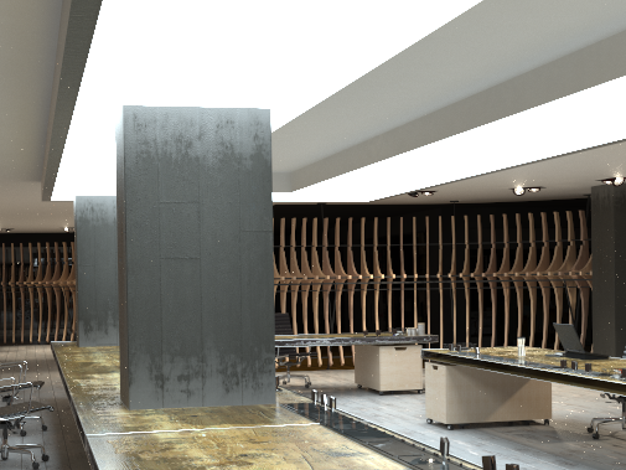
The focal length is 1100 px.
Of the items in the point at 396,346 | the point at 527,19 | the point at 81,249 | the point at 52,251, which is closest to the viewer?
the point at 527,19

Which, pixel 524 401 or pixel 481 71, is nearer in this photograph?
pixel 481 71

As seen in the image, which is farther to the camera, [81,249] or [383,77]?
[81,249]

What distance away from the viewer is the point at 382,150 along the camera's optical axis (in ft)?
32.0

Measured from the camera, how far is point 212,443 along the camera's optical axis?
199 inches

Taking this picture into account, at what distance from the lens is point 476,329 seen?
22.8 meters

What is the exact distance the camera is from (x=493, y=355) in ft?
34.1

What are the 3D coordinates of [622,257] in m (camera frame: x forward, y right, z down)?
(15.46, 4.34, 0.32)

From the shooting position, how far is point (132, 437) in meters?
5.28

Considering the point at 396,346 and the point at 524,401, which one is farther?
the point at 396,346

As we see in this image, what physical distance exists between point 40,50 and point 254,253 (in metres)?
1.70

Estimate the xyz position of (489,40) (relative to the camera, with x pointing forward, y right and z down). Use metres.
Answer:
(6.02, 0.95, -1.04)

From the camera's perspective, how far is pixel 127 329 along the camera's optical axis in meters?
6.45

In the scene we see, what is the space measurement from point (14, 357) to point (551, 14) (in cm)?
1864

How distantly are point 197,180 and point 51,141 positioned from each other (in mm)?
1991

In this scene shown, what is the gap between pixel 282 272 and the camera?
712 inches

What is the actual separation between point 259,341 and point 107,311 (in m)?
6.74

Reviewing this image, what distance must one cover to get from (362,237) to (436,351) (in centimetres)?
741

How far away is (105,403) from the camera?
6.78 meters

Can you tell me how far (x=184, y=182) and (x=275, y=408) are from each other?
56.8 inches

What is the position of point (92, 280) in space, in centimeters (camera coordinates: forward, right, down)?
(1299, -262, 55)

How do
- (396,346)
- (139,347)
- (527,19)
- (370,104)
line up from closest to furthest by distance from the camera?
(527,19), (139,347), (370,104), (396,346)

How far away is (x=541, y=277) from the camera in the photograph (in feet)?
57.5
